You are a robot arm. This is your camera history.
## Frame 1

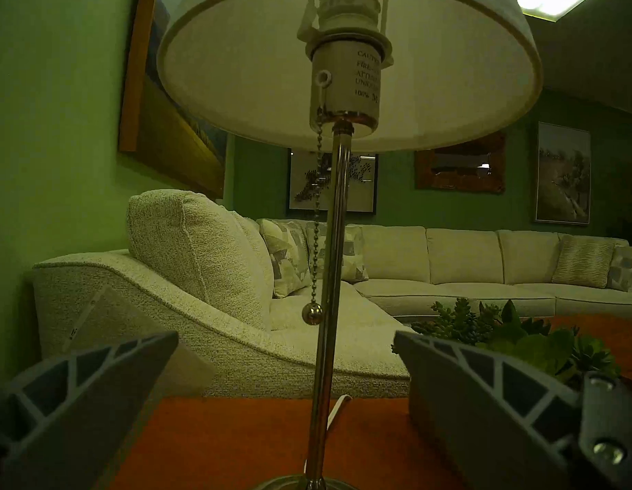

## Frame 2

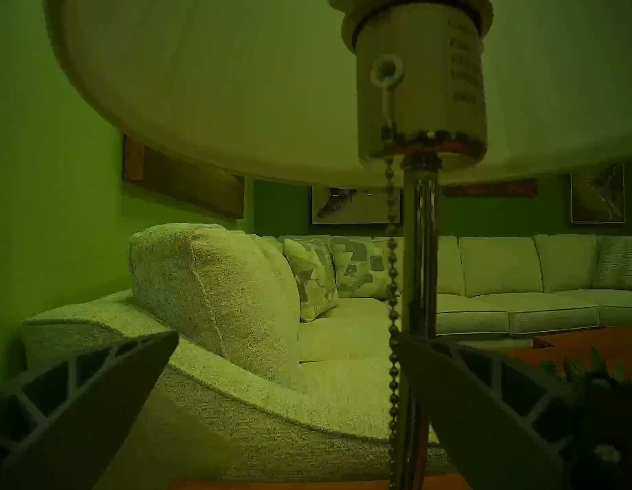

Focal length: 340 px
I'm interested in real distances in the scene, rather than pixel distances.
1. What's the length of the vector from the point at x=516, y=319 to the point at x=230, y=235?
It's about 2.04 m.
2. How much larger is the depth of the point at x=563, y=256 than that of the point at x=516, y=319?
0.56 m, approximately.
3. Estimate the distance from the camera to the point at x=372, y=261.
2.35 m.
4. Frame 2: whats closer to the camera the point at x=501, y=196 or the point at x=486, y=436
the point at x=486, y=436
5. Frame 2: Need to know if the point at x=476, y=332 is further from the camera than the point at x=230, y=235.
yes
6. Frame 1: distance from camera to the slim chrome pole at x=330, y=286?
That's 0.22 m.
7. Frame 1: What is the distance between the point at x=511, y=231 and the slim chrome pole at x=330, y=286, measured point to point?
Best guess: 3.49 m.
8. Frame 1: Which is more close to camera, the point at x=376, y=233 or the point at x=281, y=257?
The point at x=281, y=257 is closest.
